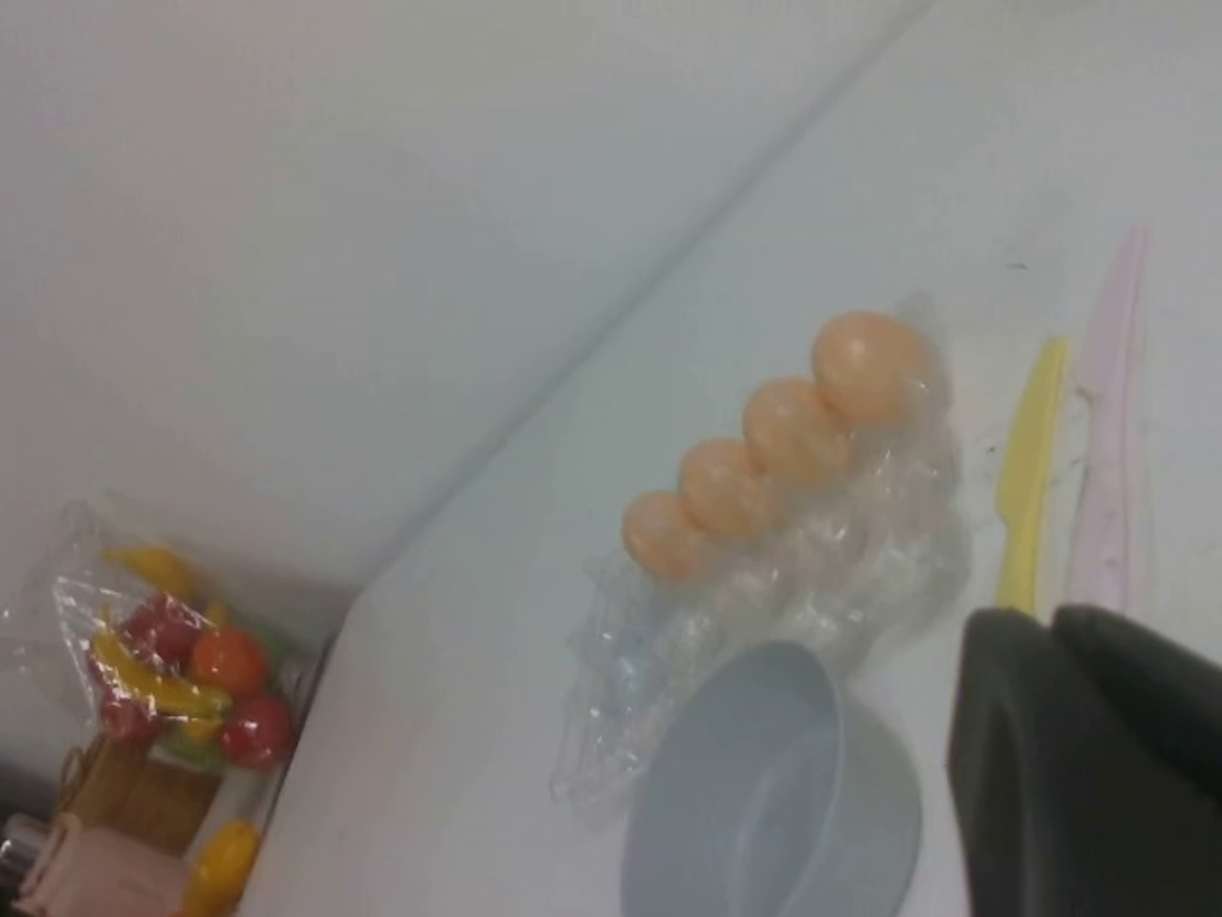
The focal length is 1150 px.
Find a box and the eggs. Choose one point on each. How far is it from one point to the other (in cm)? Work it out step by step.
Box: pixel (802, 574), depth ≈ 49.3 cm
Eggs: pixel (869, 363), depth ≈ 46.1 cm
Gap in the image plane ≈ 8.9 cm
Depth gap = 49.3 - 46.1 = 3.2 cm
Distance = √(gap in the image plane² + depth gap²) = √(8.9² + 3.2²) = 9.5 cm
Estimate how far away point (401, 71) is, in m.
0.802
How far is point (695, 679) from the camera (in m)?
0.543
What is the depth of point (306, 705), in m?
1.196
